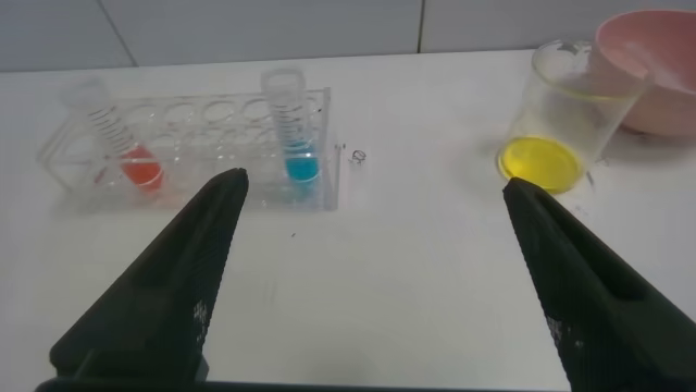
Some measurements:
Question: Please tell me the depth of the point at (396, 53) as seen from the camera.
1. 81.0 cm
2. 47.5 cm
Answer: 2

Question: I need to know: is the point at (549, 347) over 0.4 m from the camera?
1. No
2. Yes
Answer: 1

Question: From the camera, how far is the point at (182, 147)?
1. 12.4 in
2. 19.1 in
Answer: 1

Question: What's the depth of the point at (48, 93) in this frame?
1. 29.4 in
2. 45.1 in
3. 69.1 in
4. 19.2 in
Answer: 4

